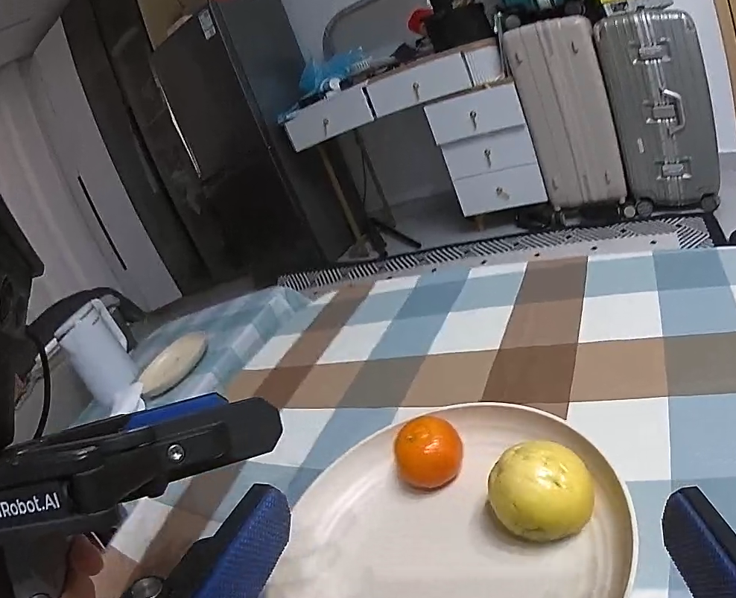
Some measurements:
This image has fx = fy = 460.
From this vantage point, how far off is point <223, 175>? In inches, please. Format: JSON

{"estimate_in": 93.7}

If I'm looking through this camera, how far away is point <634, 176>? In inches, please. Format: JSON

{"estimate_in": 57.9}

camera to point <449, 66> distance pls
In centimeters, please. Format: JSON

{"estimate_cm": 159.0}

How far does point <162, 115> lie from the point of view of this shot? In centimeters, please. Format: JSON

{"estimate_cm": 235.6}

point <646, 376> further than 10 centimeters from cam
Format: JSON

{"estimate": true}

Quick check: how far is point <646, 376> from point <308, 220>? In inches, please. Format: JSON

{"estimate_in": 83.2}

